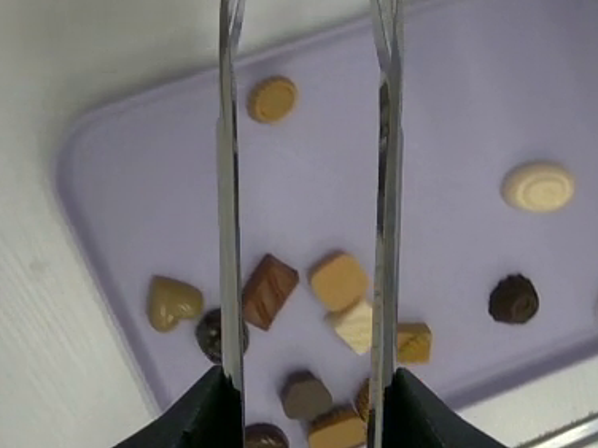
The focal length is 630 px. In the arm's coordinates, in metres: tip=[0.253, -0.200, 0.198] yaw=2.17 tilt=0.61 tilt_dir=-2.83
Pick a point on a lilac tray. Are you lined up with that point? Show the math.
Lilac tray: pixel (531, 59)
Where the gripper would land if it went straight down: (242, 239)
Offset right in the picture ≈ 0.151 m
Offset up in the picture ≈ 0.090 m
Picture right, in the arm's axes = (cos(yaw), sin(yaw)) = (cos(2.17), sin(2.17)) = (-0.564, 0.826)
Picture up, in the arm's axes = (-sin(yaw), cos(yaw)) = (-0.826, -0.564)
Move = offset right * picture right + offset up * picture up = 0.151 * (-0.564, 0.826) + 0.090 * (-0.826, -0.564) = (-0.160, 0.074) m
Goal = tip + move = (0.253, -0.200) + (-0.160, 0.074) = (0.093, -0.126) m
Length of the move = sqrt((-0.160)^2 + 0.074^2) = 0.176 m
Lined up (within 0.02 m)? 0.176 >= 0.02, so no
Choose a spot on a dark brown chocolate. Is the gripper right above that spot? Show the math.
Dark brown chocolate: pixel (266, 440)
Where the gripper would land if it went straight down: (242, 239)
Offset right in the picture ≈ 0.010 m
Offset up in the picture ≈ -0.116 m
Picture right, in the arm's axes = (cos(yaw), sin(yaw)) = (cos(2.17), sin(2.17)) = (-0.564, 0.826)
Picture up, in the arm's axes = (-sin(yaw), cos(yaw)) = (-0.826, -0.564)
Move = offset right * picture right + offset up * picture up = 0.010 * (-0.564, 0.826) + (-0.116) * (-0.826, -0.564) = (0.090, 0.074) m
Goal = tip + move = (0.253, -0.200) + (0.090, 0.074) = (0.343, -0.126) m
Length of the move = sqrt(0.090^2 + 0.074^2) = 0.117 m
Lined up (within 0.02 m)? 0.117 >= 0.02, so no
